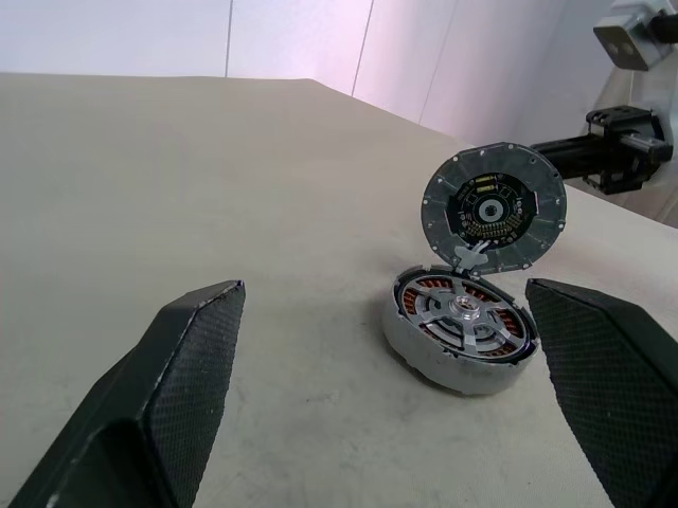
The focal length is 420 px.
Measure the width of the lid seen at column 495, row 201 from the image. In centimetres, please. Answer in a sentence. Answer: The lid seen at column 495, row 201 is approximately 8.9 centimetres in width.
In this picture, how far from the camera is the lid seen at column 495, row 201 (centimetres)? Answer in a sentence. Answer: The camera sees the lid seen at column 495, row 201 at a depth of 27.1 centimetres.
